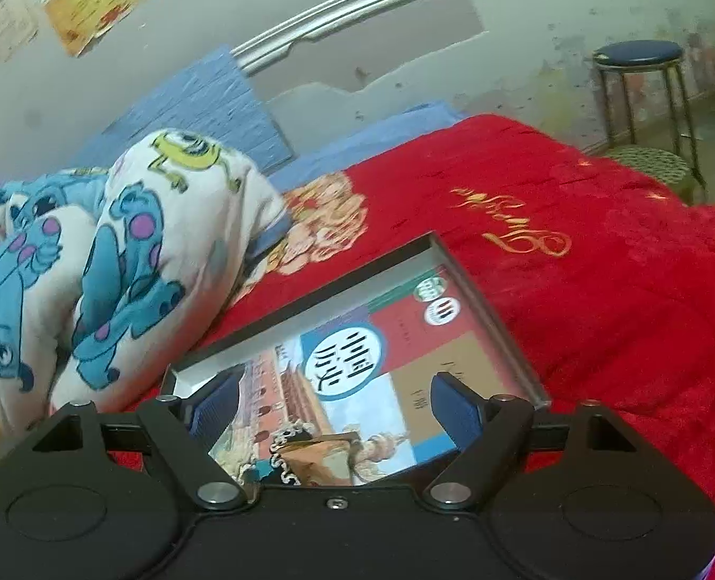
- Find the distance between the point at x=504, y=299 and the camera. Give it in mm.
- 301mm.
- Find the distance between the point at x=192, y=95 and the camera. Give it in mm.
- 997mm.
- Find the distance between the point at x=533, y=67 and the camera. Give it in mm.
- 1070mm.
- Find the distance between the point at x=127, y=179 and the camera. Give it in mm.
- 468mm.
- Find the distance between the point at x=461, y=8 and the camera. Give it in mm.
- 956mm.
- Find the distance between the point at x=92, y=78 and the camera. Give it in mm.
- 896mm.
